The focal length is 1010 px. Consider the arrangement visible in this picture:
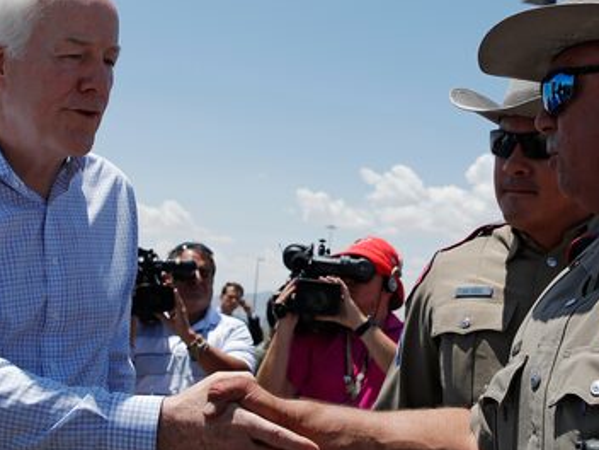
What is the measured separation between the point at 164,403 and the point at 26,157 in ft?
2.46

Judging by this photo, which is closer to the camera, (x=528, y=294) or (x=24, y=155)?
(x=24, y=155)

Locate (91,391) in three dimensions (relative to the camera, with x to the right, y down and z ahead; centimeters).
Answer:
(-50, 40, 255)

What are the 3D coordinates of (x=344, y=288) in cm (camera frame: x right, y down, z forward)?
(22, 31, 492)

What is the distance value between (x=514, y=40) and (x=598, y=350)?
0.89 m

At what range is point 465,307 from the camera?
135 inches

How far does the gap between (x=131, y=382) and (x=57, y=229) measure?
604 mm

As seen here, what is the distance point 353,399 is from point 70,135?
2.85m

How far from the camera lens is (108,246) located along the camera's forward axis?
2911 millimetres

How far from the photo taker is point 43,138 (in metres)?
2.71

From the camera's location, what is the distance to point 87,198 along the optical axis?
294cm

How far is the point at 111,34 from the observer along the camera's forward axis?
2.70 meters

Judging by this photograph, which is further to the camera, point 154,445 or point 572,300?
point 154,445

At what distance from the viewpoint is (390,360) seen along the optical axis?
15.6 feet

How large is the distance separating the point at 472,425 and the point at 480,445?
8 cm

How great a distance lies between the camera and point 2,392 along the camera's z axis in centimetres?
241

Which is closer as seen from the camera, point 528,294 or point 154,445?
point 154,445

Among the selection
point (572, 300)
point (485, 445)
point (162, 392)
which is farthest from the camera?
point (162, 392)

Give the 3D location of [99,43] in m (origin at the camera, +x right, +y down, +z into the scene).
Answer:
(-0.51, -0.47, 2.68)

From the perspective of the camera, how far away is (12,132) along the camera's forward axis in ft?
9.00

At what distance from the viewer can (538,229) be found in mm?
3532

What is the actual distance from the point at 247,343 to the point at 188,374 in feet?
1.59

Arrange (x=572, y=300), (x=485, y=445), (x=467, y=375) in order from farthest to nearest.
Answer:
(x=467, y=375)
(x=485, y=445)
(x=572, y=300)
